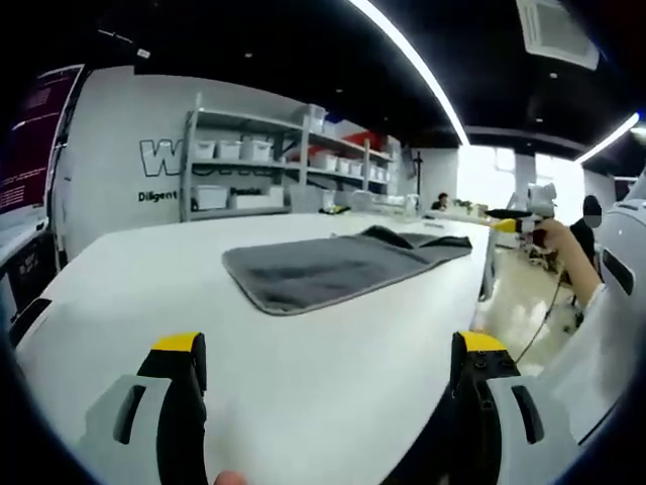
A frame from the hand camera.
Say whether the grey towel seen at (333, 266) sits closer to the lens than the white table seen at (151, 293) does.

no

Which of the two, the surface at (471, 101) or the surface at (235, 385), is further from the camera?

the surface at (471, 101)

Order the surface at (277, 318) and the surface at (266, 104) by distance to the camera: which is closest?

the surface at (277, 318)

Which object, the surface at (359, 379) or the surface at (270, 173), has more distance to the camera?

the surface at (270, 173)

